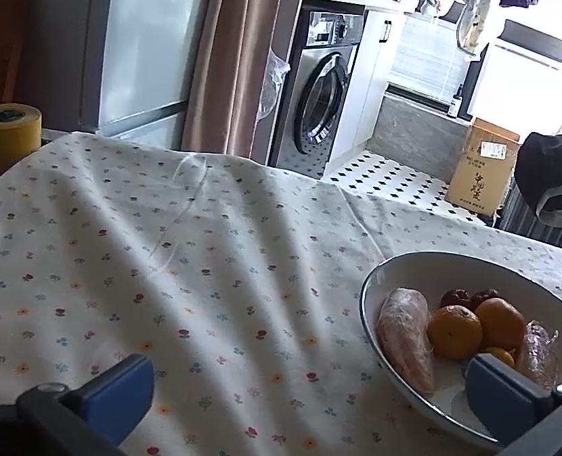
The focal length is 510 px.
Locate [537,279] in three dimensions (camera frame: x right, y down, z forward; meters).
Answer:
(0.270, 0.054, 0.481)

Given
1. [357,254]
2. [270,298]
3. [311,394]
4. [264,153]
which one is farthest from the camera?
[264,153]

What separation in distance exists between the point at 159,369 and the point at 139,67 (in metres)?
0.90

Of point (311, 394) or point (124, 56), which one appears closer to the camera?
point (311, 394)

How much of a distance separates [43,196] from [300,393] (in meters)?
0.28

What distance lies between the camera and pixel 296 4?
1.52 m

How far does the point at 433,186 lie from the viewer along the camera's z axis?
2.66 meters

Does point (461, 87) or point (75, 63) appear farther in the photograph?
point (461, 87)

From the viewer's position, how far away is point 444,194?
2578 millimetres

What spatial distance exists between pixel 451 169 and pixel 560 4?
43.79 inches

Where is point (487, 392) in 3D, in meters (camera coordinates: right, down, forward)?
(0.054, 0.043, 0.119)

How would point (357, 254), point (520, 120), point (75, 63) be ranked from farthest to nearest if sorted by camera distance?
point (520, 120) > point (75, 63) > point (357, 254)

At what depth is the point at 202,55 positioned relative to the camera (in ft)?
3.90

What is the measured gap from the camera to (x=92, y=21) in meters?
0.89

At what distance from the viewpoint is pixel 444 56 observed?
8.724 ft

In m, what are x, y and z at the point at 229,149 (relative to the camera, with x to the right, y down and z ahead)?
(-0.146, -0.218, 1.395)

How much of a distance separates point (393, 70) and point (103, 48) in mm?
2188

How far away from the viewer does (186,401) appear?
0.27 metres

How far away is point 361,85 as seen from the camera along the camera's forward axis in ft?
7.82

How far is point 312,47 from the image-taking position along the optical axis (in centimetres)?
170.1

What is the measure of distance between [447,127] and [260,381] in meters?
2.61

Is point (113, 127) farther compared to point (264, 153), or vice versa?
point (264, 153)

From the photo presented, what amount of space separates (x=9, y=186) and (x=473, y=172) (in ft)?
7.74
